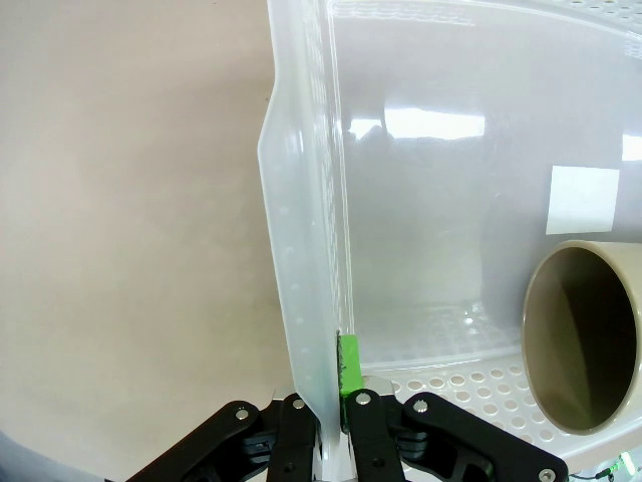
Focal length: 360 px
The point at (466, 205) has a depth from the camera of 16 cm.
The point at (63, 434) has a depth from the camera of 24 cm.
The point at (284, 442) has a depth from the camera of 8 cm.
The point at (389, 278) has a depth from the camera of 18 cm.
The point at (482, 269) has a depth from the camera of 17 cm.
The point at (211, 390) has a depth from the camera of 20 cm.
